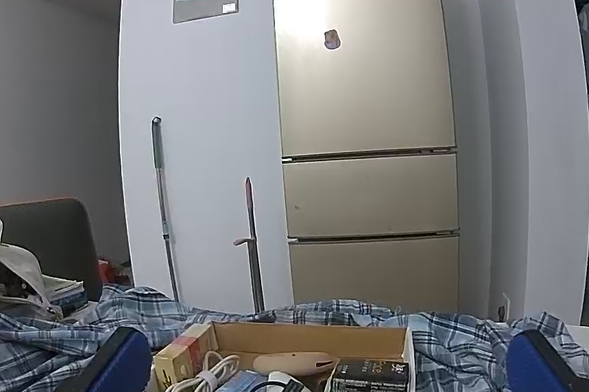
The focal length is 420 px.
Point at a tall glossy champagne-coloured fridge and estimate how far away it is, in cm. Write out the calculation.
Location: (359, 27)
Endpoints: (280, 117), (452, 107)
Size in pixels = sqrt((452 - 280)**2 + (117 - 107)**2) = 172 px
Real size ~ 51.1 cm
Depth = focal length * real size / size in pixels = 420 * 51.1 / 172 = 124.8 cm
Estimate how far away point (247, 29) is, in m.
1.724
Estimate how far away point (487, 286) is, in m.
1.747
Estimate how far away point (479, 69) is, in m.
1.640
